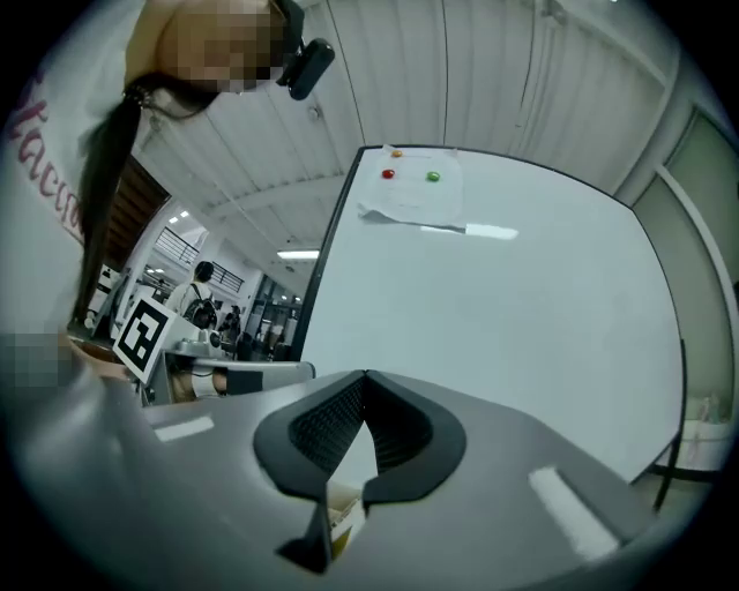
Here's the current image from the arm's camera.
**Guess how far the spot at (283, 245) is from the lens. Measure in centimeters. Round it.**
246 cm

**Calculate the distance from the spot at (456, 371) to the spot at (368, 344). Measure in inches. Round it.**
4 in

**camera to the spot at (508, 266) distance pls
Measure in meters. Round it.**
0.20 m

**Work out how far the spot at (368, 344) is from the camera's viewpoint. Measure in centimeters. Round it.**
19 cm

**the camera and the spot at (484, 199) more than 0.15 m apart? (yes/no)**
yes

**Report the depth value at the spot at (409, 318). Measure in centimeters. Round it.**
20 cm

